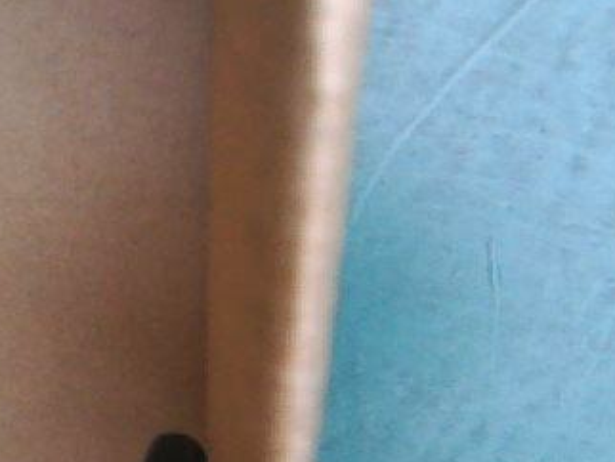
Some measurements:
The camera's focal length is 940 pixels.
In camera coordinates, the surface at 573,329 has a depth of 0.17 m.
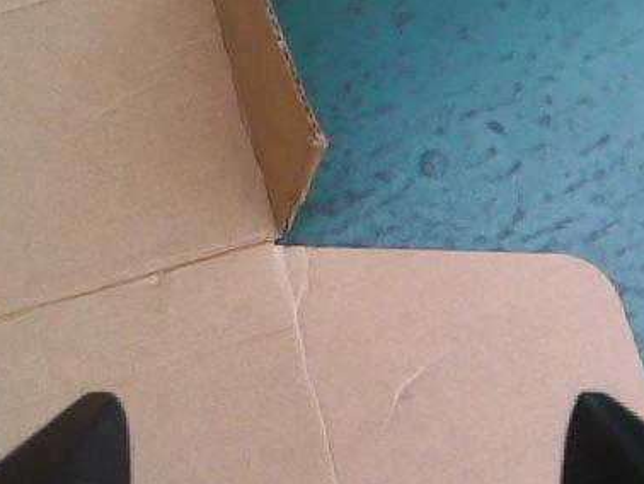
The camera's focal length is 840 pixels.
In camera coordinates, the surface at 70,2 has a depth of 0.28 m.
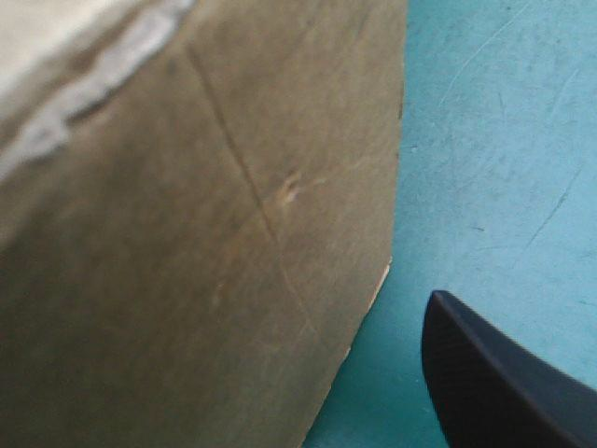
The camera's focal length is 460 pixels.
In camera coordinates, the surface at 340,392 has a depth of 0.20 m.
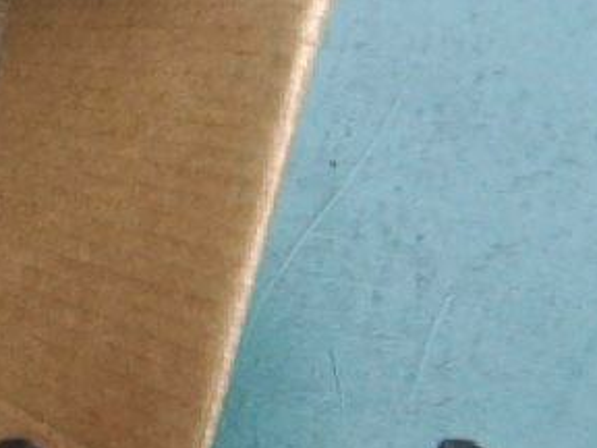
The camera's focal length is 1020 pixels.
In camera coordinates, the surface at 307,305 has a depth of 0.28 m.
